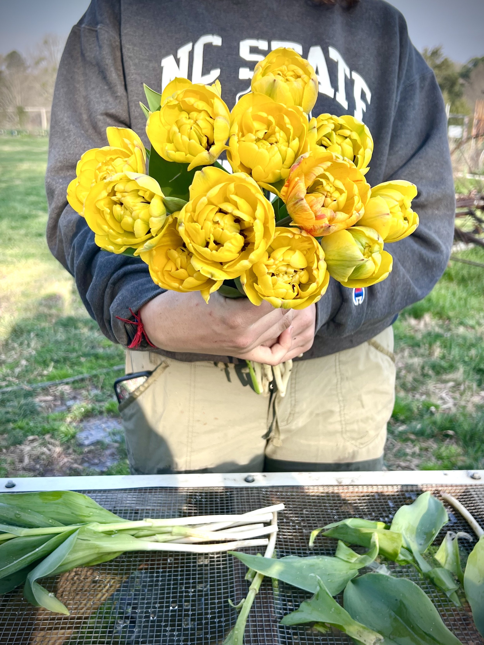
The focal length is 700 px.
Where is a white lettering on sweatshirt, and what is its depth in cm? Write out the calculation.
Position in the image: (256, 56)
Endpoints: (165, 56), (366, 84)
Size in the image = sqrt((366 - 165)^2 + (84 - 56)^2) = 203 px
Real size: about 28.9 cm
Distance = focal length * real size / size in the image = 700 * 28.9 / 203 = 99.7 cm
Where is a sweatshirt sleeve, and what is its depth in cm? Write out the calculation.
Position in the image: (430, 206)
Endpoints: (363, 340), (430, 69)
Size in the image = sqrt((430 - 363)^2 + (340 - 69)^2) = 279 px
Real size: about 40.3 cm
Distance = focal length * real size / size in the image = 700 * 40.3 / 279 = 101.1 cm
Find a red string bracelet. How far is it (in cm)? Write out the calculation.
Position in the image: (139, 331)
Endpoints: (130, 307), (149, 346)
Size in the image = sqrt((149 - 130)^2 + (346 - 307)^2) = 43 px
Real size: about 5.5 cm
Distance = focal length * real size / size in the image = 700 * 5.5 / 43 = 89.5 cm
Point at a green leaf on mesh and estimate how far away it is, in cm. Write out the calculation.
Position in the image: (309, 569)
Endpoints: (232, 554), (372, 560)
Size in the image = sqrt((372 - 232)^2 + (560 - 554)^2) = 140 px
Real size: about 14.9 cm
Distance = focal length * real size / size in the image = 700 * 14.9 / 140 = 74.5 cm
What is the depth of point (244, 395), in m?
1.04
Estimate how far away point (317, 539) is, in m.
0.82
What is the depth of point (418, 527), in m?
0.82
